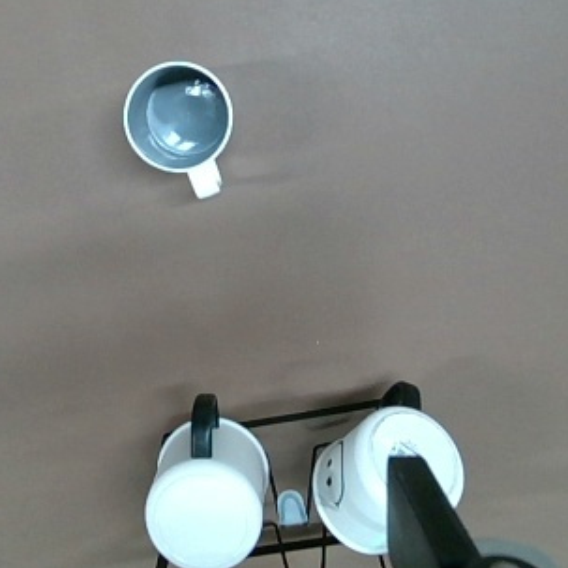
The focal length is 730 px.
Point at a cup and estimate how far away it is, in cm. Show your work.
Pixel: (210, 477)
Opposite edges: (158, 471), (263, 501)
Size in the image = √((263 − 158)² + (501 − 471)²) = 109 px
Actual size ≈ 8.0 cm
Depth = focal length × actual size / size in the image = 730 × 8.0 / 109 = 53.6 cm
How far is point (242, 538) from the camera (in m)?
0.530
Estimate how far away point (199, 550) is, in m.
0.532
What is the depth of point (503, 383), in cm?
65.7
